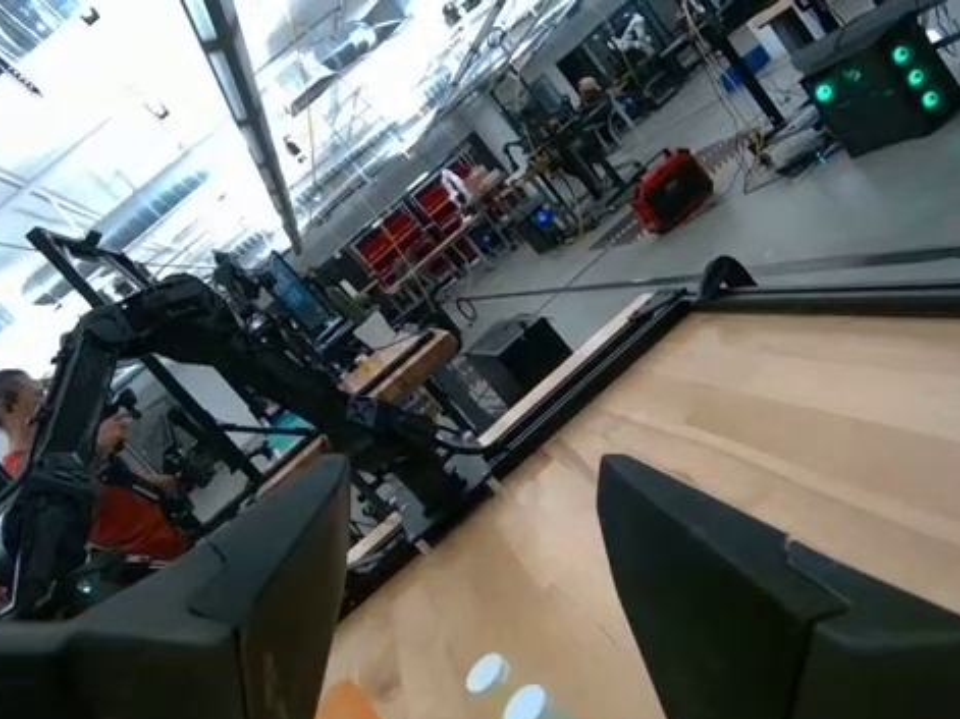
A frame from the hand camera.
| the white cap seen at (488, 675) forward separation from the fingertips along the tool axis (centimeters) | 20 |
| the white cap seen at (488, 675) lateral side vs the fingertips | right |
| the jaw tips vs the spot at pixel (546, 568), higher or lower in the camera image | higher |
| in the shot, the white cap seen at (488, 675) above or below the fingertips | below |
